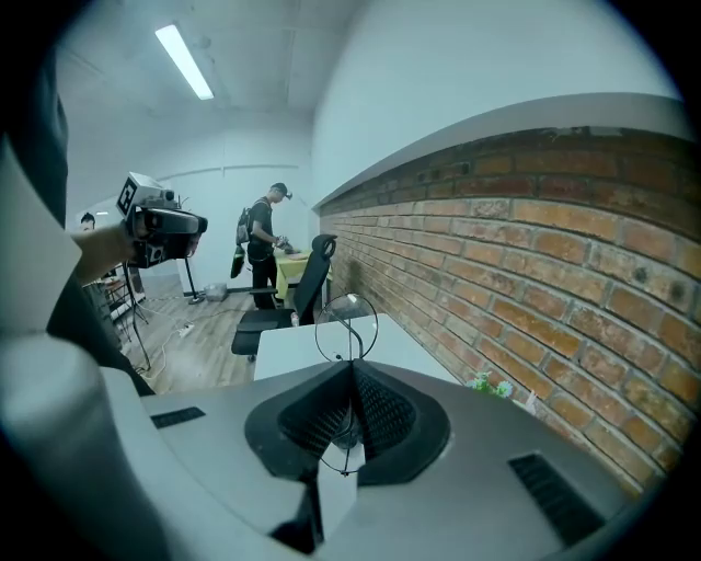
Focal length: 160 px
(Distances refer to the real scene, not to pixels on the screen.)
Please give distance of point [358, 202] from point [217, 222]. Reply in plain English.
Somewhere around 2.43 m.

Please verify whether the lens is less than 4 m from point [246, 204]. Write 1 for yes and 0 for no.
1

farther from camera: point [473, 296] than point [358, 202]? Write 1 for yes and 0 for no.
0

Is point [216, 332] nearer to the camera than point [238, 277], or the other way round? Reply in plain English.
Pretty sure it's point [216, 332].

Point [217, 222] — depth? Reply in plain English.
That's 2.12 m.

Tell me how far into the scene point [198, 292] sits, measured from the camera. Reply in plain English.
Its depth is about 2.27 m.

